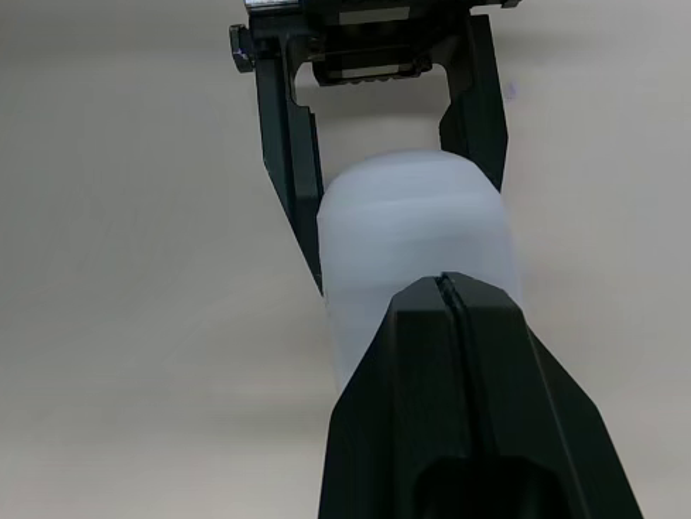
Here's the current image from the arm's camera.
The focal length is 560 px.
What's the depth to pixel (426, 160)? [cm] 11.8
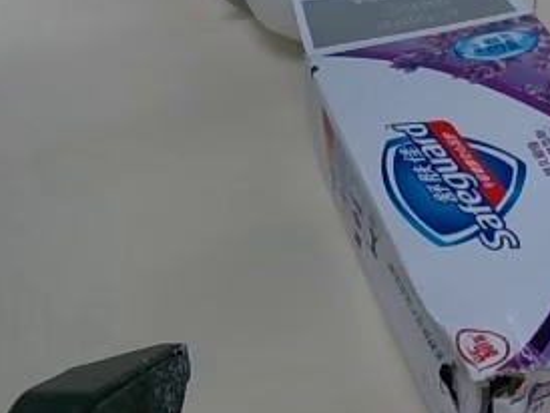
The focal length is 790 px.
What's the depth to pixel (382, 21)? [cm] 20.6
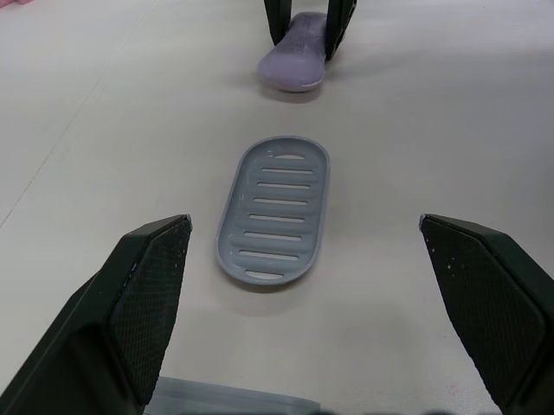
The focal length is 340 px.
What's the depth to pixel (134, 283)? [cm] 6.5
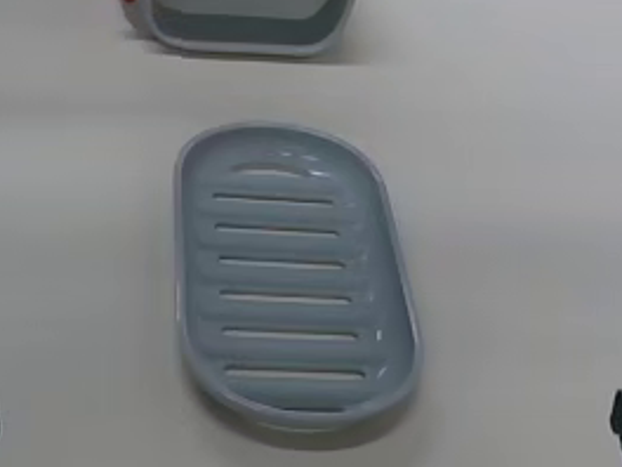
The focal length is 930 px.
What's the depth to pixel (406, 277)? [cm] 22.3
